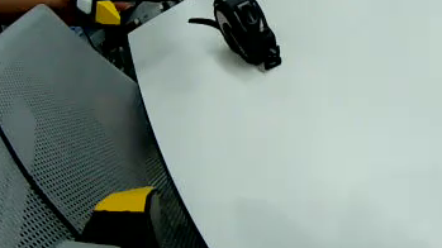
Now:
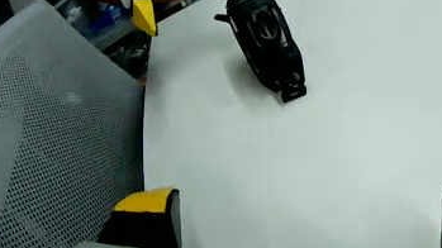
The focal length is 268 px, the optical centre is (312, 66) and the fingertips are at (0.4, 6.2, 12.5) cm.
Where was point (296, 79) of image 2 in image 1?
[273, 53]
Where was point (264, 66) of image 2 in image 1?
[248, 46]
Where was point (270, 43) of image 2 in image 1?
[253, 27]
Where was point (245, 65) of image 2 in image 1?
[227, 51]
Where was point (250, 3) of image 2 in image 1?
out of view
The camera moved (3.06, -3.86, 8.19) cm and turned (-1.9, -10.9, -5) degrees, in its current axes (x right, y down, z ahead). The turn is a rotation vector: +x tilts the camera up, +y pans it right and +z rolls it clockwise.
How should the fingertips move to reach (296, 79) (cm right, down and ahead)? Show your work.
Match in image 1: (273, 53)
Lens distortion: small
Corrected for the turn = (273, 53) rotated by (1.9, 10.9, 5) degrees = (326, 43)
Shift in y = 43 - 79 = -36 px
Pixels from centre = 43 - 66 = -23 px
Depth = (focal length · move down - pixels from centre · move ahead) / shift = (268 · (-3.86) - (-23) · 8.19) / (-36) = (-1034.48 - (-188.37)) / (-36) = -846.11 / (-36) = 23.5 cm
Right of the camera = (x - centre x) · depth / focal length = (296 - 312) · 23.5 / 268 = -1.4 cm
Down from the camera = (y - centre y) · depth / focal length = (79 - 66) · 23.5 / 268 = 1.1 cm
Offset = (right, down, depth) - fingertips = (-1.4, 1.1, 23.5) - (0.4, 6.2, 12.5) = (-1.8, -5.1, 11.0) cm
Between the fingers? no
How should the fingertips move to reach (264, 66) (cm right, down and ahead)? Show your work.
Match in image 1: (248, 46)
Lens distortion: small
Corrected for the turn = (248, 46) rotated by (1.9, 10.9, 5) degrees = (302, 34)
Shift in x = 302 - 264 = 38 px
Pixels from centre = 302 - 312 = -10 px
Depth = (focal length · move right - pixels from centre · move ahead) / shift = (268 · 3.06 - (-10) · 8.19) / 38 = (820.08 - (-81.9)) / 38 = 901.98 / 38 = 23.7 cm
Right of the camera = (x - centre x) · depth / focal length = (264 - 312) · 23.7 / 268 = -4.2 cm
Down from the camera = (y - centre y) · depth / focal length = (66 - 66) · 23.7 / 268 = 0.0 cm
Offset = (right, down, depth) - fingertips = (-4.2, 0.0, 23.7) - (0.4, 6.2, 12.5) = (-4.6, -6.2, 11.2) cm
Between the fingers? no
